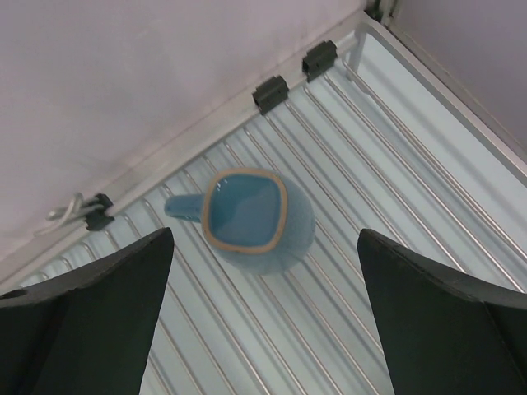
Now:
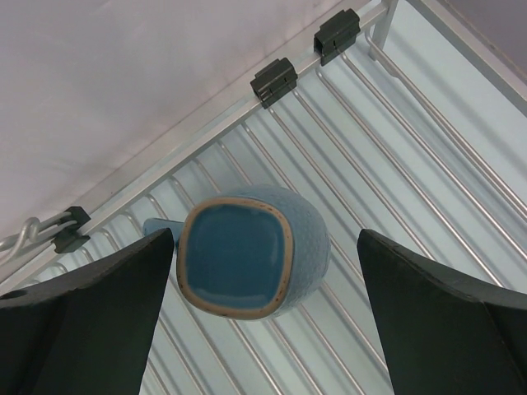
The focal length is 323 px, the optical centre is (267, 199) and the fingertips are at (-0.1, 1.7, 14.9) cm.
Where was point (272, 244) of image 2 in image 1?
[274, 201]
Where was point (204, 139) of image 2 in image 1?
[212, 138]
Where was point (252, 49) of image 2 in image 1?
[250, 71]
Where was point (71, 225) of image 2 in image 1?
[99, 207]
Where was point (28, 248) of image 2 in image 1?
[70, 221]
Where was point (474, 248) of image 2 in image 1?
[445, 244]
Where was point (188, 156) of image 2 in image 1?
[199, 153]
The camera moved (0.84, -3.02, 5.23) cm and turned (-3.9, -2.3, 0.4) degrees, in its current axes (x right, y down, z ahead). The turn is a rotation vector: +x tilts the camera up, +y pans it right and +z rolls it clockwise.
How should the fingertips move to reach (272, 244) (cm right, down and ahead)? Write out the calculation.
Same point in image 1: (274, 201)
Lens distortion: small
With the camera's turn undone = (274, 201) rotated by (3.9, 2.3, -0.4) degrees = (287, 179)
Shift in y = 179 - 244 = -65 px
Pixels from centre = 179 - 199 = -20 px
Depth = (focal length × move down - pixels from centre × move ahead) / shift = (323 × (-3.02) - (-20) × 5.23) / (-65) = (-975.46 - (-104.6)) / (-65) = -870.86 / (-65) = 13.4 cm
Right of the camera = (x - centre x) × depth / focal length = (272 - 267) × 13.4 / 323 = 0.2 cm
Down from the camera = (y - centre y) × depth / focal length = (244 - 199) × 13.4 / 323 = 1.9 cm
From the fingertips = (right, down, depth) - fingertips = (0.2, 1.9, 13.4) - (-0.1, 1.7, 14.9) = (0.3, 0.2, -1.5) cm
Between the fingers? maybe
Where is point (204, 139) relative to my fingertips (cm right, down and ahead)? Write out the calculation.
Same point in image 1: (212, 138)
Lens distortion: small
With the camera's turn undone = (212, 138) rotated by (3.9, 2.3, -0.4) degrees = (224, 116)
Shift in y = 116 - 139 = -23 px
Pixels from centre = 116 - 199 = -83 px
Depth = (focal length × move down - pixels from centre × move ahead) / shift = (323 × (-3.02) - (-83) × 5.23) / (-23) = (-975.46 - (-434.09)) / (-23) = -541.37 / (-23) = 23.5 cm
Right of the camera = (x - centre x) × depth / focal length = (204 - 267) × 23.5 / 323 = -4.6 cm
Down from the camera = (y - centre y) × depth / focal length = (139 - 199) × 23.5 / 323 = -4.4 cm
From the fingertips = (right, down, depth) - fingertips = (-4.6, -4.4, 23.5) - (-0.1, 1.7, 14.9) = (-4.5, -6.1, 8.6) cm
Between the fingers? no
